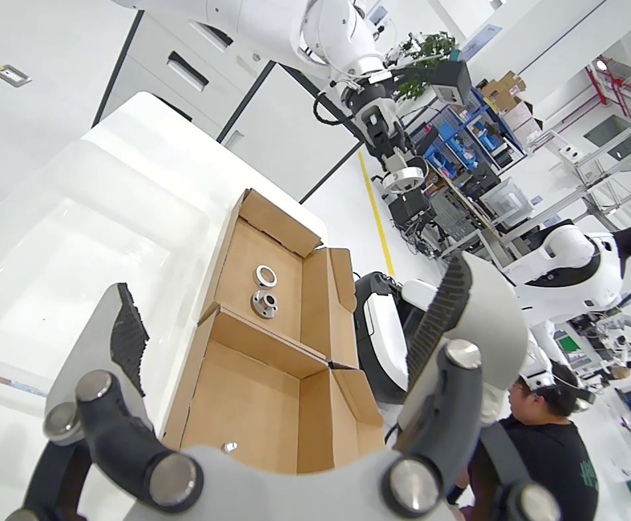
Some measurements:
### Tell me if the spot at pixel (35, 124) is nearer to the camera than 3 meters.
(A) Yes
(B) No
A

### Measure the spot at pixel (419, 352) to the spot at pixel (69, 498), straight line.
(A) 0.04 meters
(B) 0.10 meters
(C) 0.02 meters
B

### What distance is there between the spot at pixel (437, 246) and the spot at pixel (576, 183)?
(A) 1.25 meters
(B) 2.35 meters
B

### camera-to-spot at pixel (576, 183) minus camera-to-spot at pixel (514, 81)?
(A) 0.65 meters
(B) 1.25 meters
A

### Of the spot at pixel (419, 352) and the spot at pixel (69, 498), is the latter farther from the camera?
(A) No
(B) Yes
A

